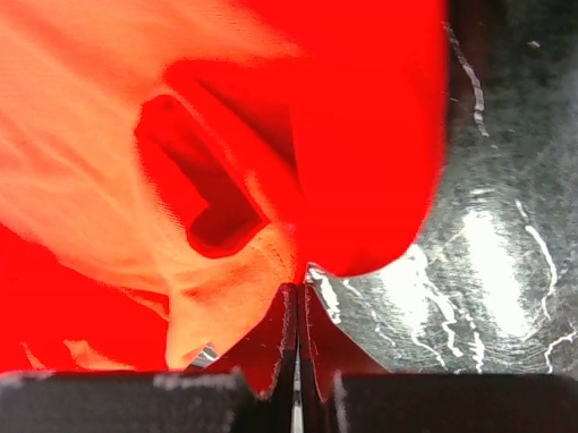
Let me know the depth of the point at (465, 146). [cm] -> Looks like 11.9 centimetres.
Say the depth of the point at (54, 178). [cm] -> Approximately 24.9 centimetres.
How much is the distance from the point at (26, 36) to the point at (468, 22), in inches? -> Somewhere around 6.1 inches.
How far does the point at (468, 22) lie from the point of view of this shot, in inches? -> 3.9 inches from the camera.
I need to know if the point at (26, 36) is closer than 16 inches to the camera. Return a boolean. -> True
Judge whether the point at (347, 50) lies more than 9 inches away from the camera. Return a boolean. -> False
